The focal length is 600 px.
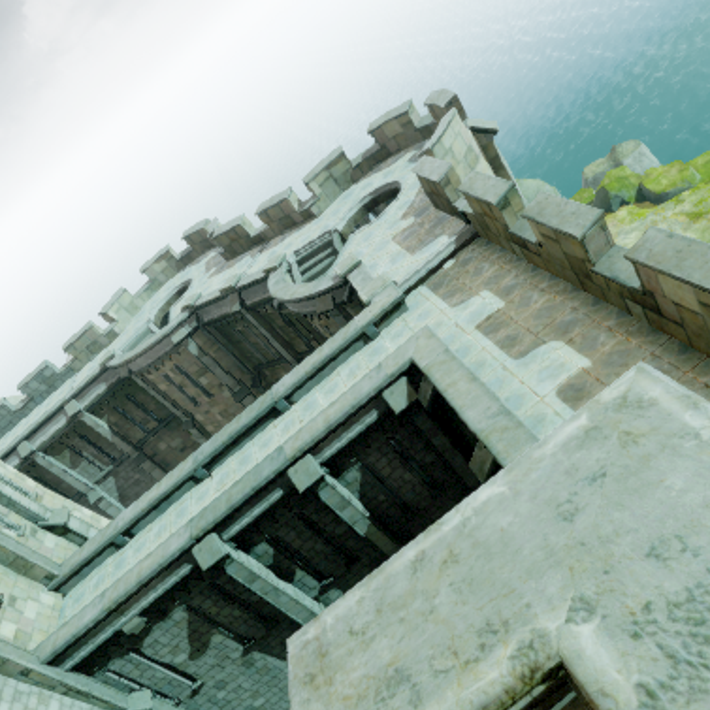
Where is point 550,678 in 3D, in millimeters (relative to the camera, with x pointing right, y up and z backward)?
(392, -648, -1091)

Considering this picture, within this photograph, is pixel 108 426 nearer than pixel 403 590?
No

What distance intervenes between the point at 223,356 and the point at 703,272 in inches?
1075

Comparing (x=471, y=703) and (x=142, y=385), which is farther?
(x=142, y=385)

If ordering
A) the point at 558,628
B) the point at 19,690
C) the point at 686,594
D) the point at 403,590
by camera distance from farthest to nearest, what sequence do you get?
1. the point at 19,690
2. the point at 403,590
3. the point at 558,628
4. the point at 686,594

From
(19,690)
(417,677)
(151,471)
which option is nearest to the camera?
(417,677)

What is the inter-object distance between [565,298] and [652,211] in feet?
66.1

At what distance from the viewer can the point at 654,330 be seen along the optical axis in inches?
433

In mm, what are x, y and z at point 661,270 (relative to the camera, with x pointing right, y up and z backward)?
(4787, 1290, -9280)

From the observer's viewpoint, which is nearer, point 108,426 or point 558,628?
point 558,628

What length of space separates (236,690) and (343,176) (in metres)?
21.8

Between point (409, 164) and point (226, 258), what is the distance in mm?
12225

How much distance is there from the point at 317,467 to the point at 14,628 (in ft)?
31.7

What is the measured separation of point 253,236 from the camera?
1257 inches

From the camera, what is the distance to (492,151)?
76.8ft

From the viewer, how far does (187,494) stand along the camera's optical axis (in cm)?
1827

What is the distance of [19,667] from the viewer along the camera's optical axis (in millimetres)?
14987

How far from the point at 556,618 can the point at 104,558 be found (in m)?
20.0

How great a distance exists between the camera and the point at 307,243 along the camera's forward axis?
89.4ft

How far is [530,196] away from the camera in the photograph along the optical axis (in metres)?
37.1

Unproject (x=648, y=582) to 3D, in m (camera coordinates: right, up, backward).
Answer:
(0.59, -0.46, -1.11)

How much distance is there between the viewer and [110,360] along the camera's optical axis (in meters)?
34.5

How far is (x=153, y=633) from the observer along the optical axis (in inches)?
642
